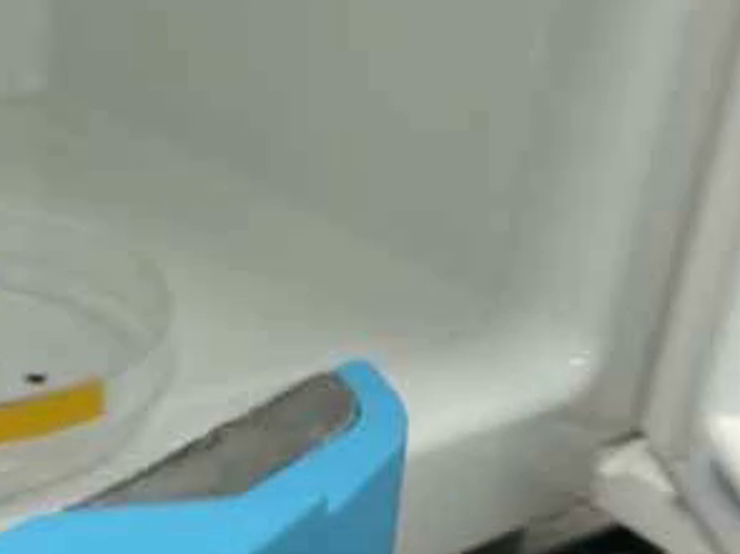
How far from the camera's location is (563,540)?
26.9 cm

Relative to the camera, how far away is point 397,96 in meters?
0.279

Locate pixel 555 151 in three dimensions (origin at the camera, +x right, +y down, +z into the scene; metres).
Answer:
(0.039, -0.027, 0.243)

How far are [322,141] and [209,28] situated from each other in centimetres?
6.4

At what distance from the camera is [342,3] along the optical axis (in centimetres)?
28.9

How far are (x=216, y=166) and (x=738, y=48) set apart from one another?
16.5 cm

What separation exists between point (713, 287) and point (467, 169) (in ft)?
0.199

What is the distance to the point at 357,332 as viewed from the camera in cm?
25.2

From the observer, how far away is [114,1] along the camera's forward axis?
37.2cm

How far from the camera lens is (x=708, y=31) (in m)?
0.222

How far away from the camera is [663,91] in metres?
0.225

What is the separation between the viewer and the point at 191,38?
342mm

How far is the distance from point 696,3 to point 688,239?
4.8 cm

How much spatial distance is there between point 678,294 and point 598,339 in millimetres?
19

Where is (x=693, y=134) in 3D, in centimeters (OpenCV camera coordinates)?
(6.3, -2.9, 22.9)

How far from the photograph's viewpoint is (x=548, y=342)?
0.249 m

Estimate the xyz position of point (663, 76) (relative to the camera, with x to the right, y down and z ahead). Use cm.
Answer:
(5.7, -4.0, 22.5)

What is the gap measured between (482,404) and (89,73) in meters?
0.227
